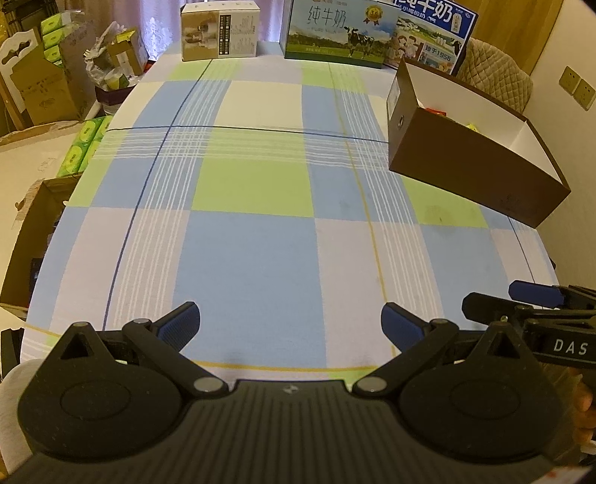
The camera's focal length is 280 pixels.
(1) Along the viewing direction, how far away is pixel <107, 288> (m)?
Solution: 0.244 metres
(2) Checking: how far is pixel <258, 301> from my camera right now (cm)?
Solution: 26.9 centimetres
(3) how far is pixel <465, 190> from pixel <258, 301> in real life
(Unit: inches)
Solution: 14.4 inches
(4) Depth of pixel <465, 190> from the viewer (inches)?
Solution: 15.5 inches
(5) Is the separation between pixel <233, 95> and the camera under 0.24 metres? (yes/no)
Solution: no
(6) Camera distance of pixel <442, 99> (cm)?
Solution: 48.9 centimetres
